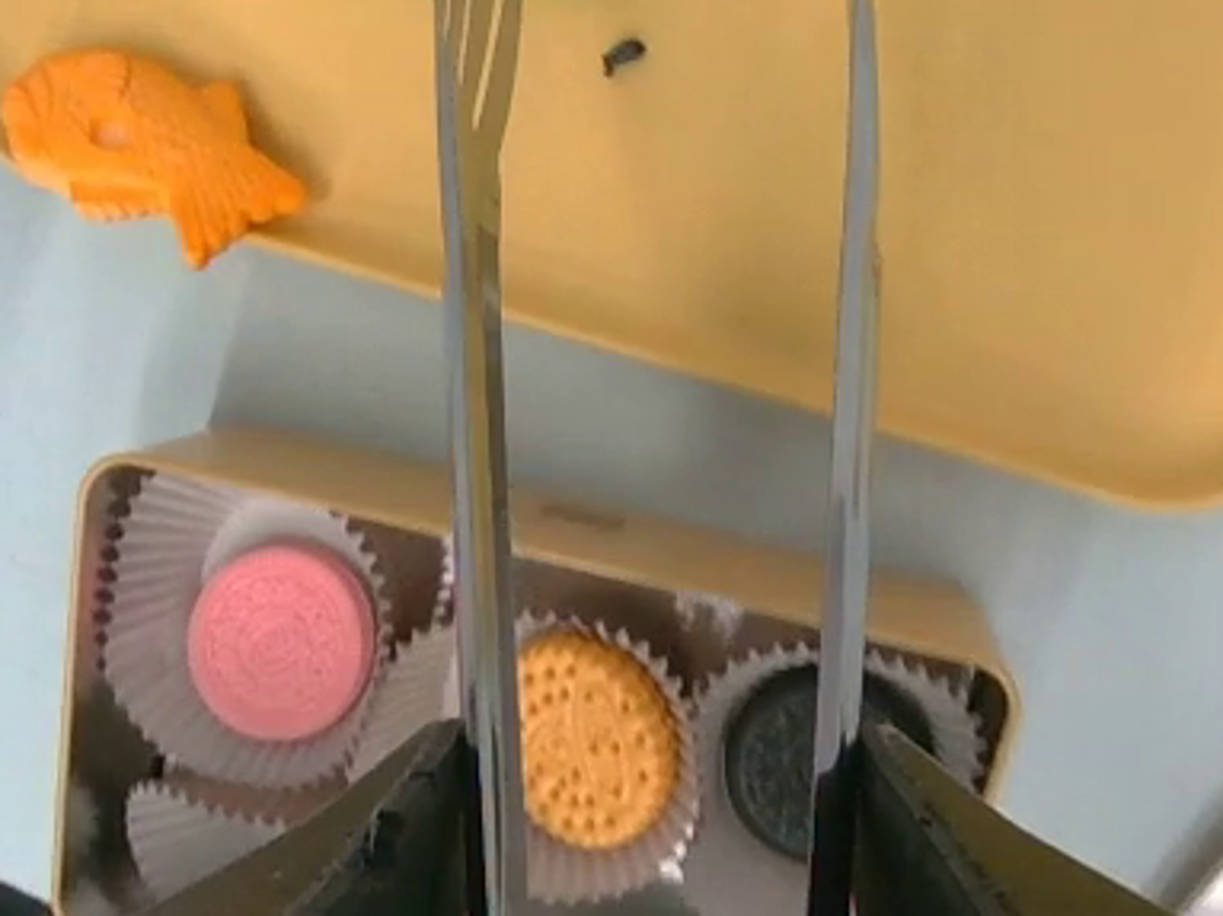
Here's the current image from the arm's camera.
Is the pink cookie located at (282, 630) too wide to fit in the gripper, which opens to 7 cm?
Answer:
No.
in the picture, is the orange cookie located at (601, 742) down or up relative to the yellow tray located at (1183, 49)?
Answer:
Down.
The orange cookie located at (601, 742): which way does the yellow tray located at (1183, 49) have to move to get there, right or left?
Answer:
Left.
